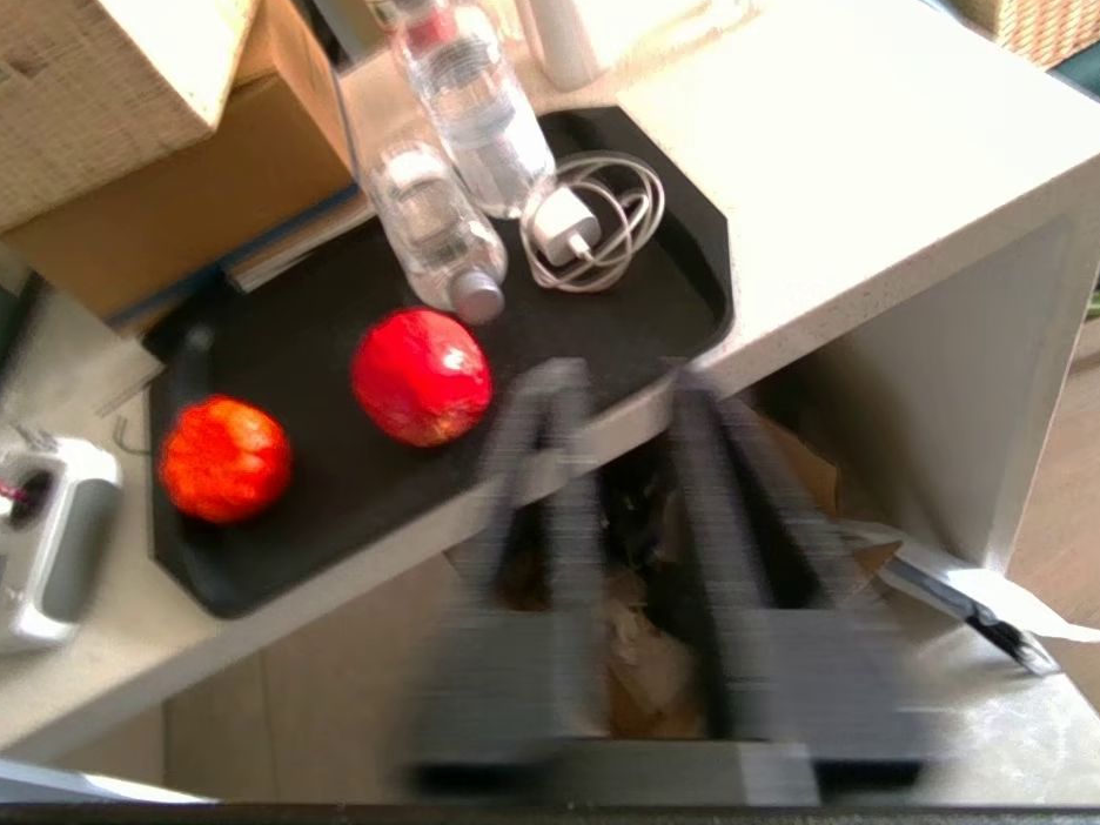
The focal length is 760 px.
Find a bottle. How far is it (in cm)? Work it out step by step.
Position in the image: (462, 76)
Endpoints: (426, 110), (513, 68)
Size in the image = √((513 - 426)² + (110 - 68)²) = 97 px
Physical size ≈ 6.4 cm
Depth = focal length × physical size / size in the image = 760 × 6.4 / 97 = 50.1 cm
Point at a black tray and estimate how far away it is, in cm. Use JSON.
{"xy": [257, 347], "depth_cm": 63.4}
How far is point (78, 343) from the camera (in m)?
0.74
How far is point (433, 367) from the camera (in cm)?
45.2
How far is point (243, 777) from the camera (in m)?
1.37
